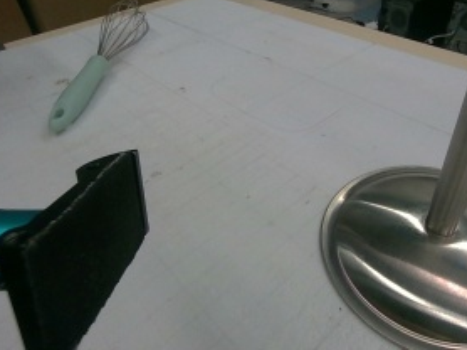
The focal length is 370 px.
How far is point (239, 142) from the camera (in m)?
0.323
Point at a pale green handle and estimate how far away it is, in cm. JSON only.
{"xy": [78, 95], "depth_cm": 37.3}
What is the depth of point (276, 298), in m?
0.205
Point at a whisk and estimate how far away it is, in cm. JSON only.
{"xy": [123, 26], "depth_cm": 58.3}
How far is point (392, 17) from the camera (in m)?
1.657
